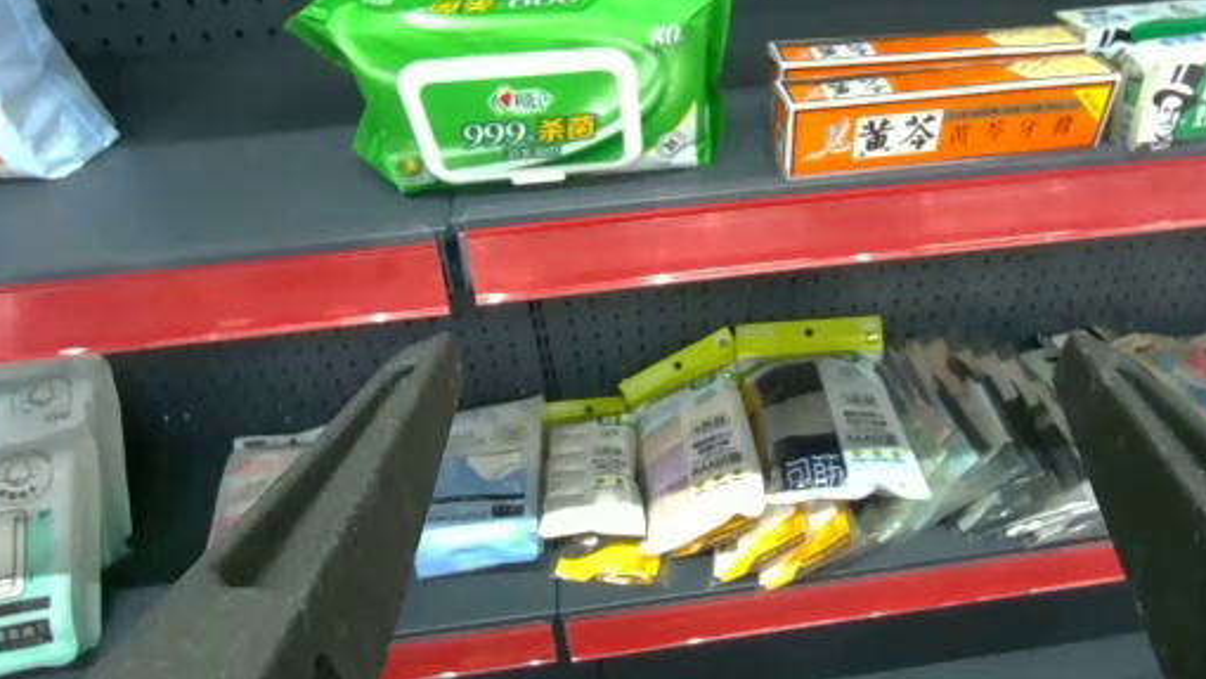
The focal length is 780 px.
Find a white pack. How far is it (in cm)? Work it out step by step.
Pixel: (594, 505)
Opposite edges: (547, 468), (634, 468)
Apparent span = 634 - 547 = 87 px
Real span ~ 8.6 cm
Distance from the camera = focal length * real span / apparent span = 780 * 8.6 / 87 = 77.1 cm
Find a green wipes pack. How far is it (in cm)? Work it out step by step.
Pixel: (537, 69)
Opposite edges: (362, 91), (722, 56)
Apparent span = sqrt((722 - 362)**2 + (91 - 56)**2) = 362 px
Real span ~ 18.2 cm
Distance from the camera = focal length * real span / apparent span = 780 * 18.2 / 362 = 39.2 cm
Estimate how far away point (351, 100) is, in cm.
54.4
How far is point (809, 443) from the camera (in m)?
0.71
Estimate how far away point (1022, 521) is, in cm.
73.2
